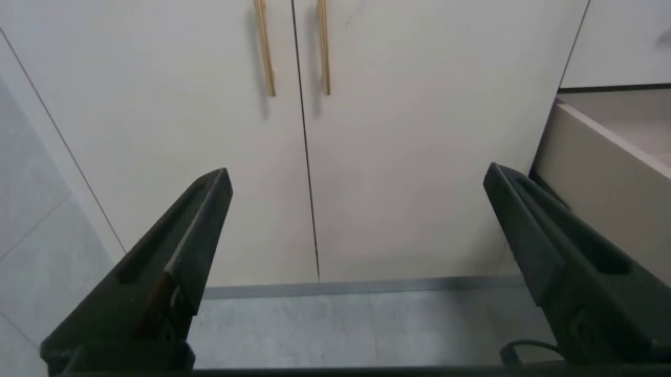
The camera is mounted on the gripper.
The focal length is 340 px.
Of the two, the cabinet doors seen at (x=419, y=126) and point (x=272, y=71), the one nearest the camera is point (x=272, y=71).
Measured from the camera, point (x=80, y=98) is 459 mm away.
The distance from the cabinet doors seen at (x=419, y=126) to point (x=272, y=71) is 222 mm.
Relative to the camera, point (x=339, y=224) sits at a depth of 608 mm.
